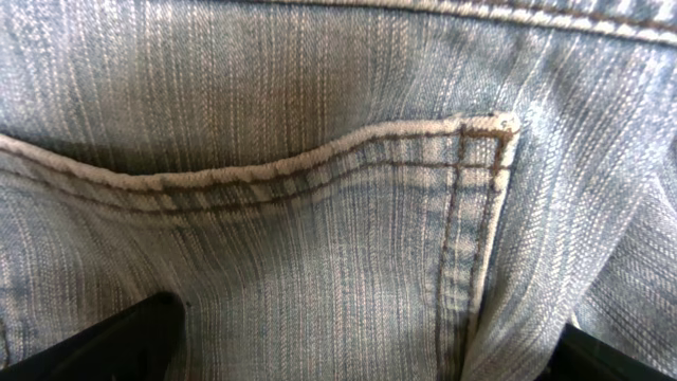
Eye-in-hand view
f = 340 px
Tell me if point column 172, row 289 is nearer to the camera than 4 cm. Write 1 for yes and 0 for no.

0

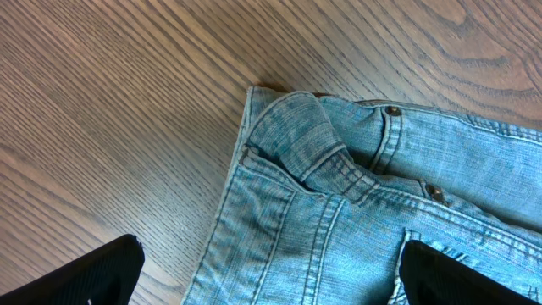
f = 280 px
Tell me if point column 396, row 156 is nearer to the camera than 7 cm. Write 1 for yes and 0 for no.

0

